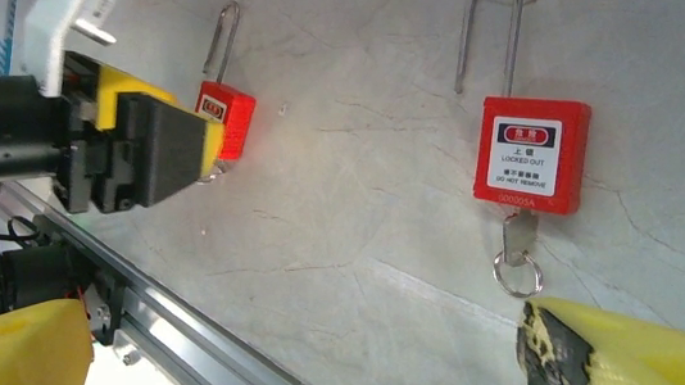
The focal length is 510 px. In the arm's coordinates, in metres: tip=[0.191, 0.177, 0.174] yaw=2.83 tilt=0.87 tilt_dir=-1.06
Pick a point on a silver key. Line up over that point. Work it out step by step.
Silver key: pixel (515, 238)
Spot straight below the gripper: (550, 238)
Gap right in the image ≈ -0.013 m
Gap up in the image ≈ 0.000 m
Image right, in the arm's axes = (cos(yaw), sin(yaw)) = (cos(2.83), sin(2.83)) = (-0.952, 0.307)
Image up, in the arm's axes = (-sin(yaw), cos(yaw)) = (-0.307, -0.952)
Move = gap right · image right + gap up · image up = -0.013 · (-0.952, 0.307) + 0.000 · (-0.307, -0.952) = (0.012, -0.004) m
New position = tip + move = (0.191, 0.177) + (0.012, -0.004) = (0.203, 0.173) m
Distance to move = √(0.012² + (-0.004)²) = 0.013 m
Lined up before the move (within 0.02 m)? 0.013 < 0.02, so yes
